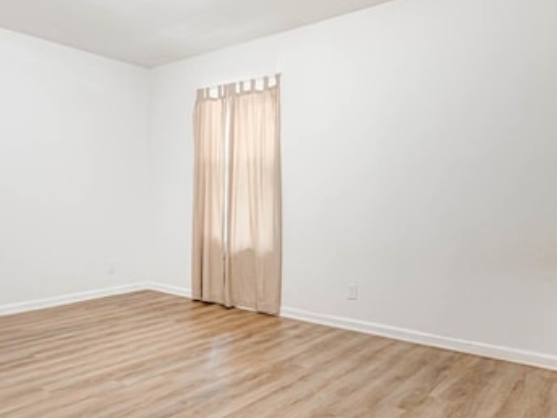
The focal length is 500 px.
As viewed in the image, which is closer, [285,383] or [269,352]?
[285,383]

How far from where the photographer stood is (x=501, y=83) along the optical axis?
3.64 metres

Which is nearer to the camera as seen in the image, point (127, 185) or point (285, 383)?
point (285, 383)

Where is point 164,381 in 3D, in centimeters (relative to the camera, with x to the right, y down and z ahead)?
(-69, 103, 291)

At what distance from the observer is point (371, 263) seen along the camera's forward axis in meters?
4.19

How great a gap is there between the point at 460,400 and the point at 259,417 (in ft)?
3.70

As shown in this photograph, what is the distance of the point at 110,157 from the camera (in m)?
5.29

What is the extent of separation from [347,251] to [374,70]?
150 centimetres

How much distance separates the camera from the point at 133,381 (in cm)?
288

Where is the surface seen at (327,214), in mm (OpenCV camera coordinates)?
(401, 48, 4415)

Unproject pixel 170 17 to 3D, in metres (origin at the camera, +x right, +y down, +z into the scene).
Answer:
(-0.93, -1.64, 4.16)

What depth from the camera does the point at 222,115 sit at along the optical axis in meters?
5.08

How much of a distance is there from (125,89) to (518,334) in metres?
4.39

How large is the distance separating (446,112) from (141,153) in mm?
3346

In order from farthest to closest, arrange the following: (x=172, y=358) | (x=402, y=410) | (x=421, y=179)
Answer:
(x=421, y=179) → (x=172, y=358) → (x=402, y=410)

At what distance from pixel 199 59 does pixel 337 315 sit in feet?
9.86

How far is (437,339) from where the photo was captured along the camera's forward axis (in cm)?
387

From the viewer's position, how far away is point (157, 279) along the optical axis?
5.67m

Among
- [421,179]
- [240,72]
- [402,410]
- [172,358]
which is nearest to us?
[402,410]

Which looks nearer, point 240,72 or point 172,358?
point 172,358

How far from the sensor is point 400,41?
406cm

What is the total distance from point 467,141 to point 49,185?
3708 mm

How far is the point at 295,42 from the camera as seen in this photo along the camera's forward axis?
459cm
